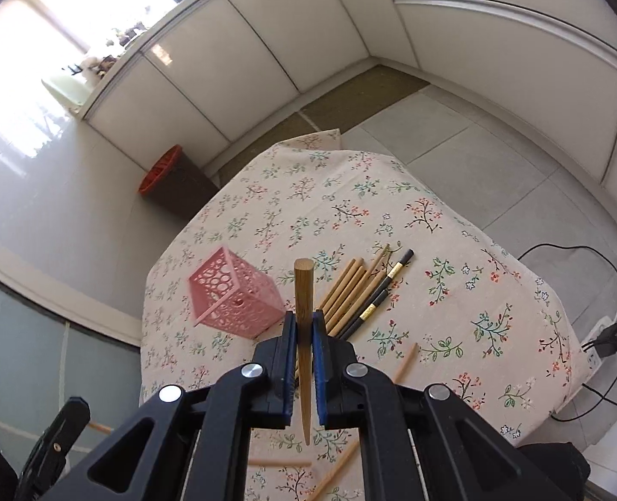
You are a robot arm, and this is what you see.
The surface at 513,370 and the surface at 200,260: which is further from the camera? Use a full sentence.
Given the surface at 513,370 and the surface at 200,260, the farther one from the lens is the surface at 200,260.

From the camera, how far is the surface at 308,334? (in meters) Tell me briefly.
The surface at 308,334 sits 0.114m from the camera.

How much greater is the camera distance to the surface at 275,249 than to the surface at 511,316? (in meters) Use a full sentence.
Subtracting the depth of the surface at 511,316 from that of the surface at 275,249 gives 0.207m.

